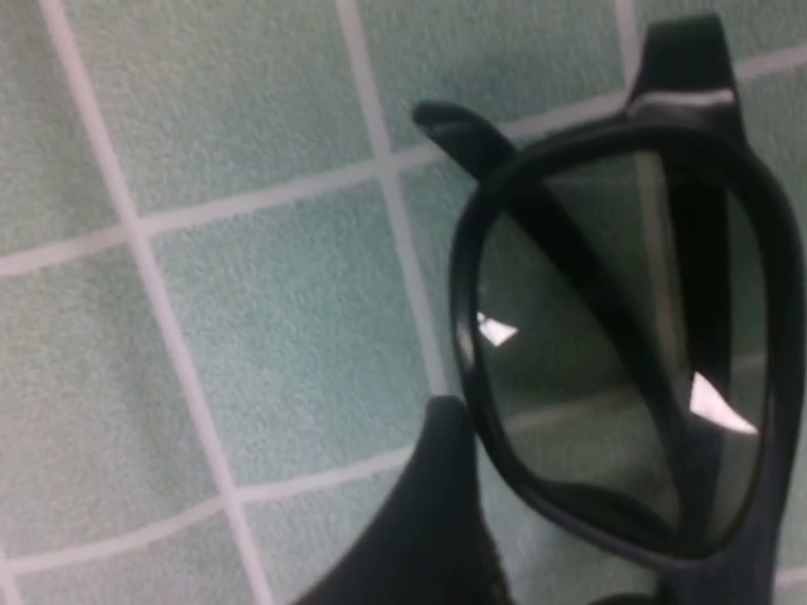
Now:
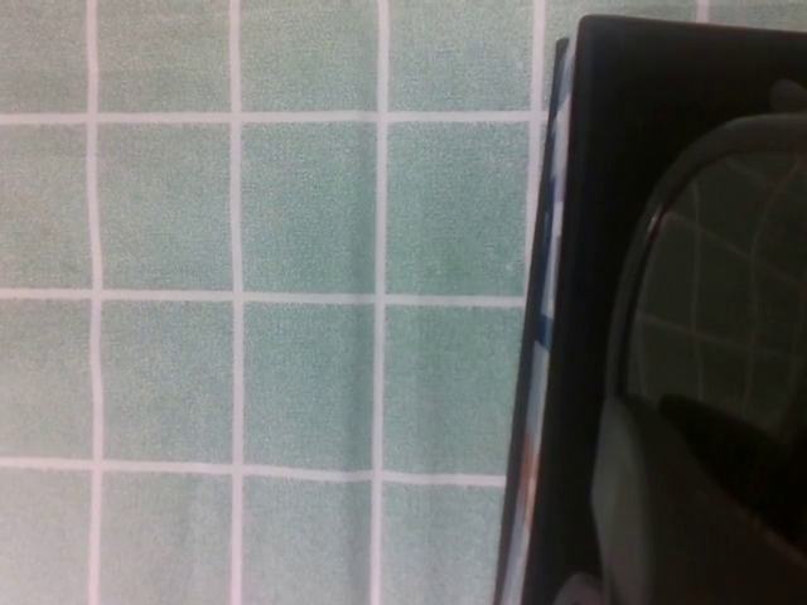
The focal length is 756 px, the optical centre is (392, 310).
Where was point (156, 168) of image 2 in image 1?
out of view
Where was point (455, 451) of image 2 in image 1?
out of view
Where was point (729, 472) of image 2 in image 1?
on the gripper
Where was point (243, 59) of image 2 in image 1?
out of view
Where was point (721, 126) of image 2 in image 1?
moved
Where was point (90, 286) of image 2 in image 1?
out of view
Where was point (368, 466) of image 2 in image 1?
out of view
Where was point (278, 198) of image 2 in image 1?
out of view
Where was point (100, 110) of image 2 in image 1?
out of view
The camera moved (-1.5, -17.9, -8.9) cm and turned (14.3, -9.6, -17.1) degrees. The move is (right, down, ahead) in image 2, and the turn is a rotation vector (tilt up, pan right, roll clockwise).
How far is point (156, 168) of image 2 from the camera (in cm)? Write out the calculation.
Same point in image 1: out of view, so can't triangulate
Depth by eye ≈ 20.6 cm
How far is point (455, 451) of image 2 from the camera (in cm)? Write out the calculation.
Same point in image 1: out of view, so can't triangulate
Depth by eye ≈ 20.0 cm
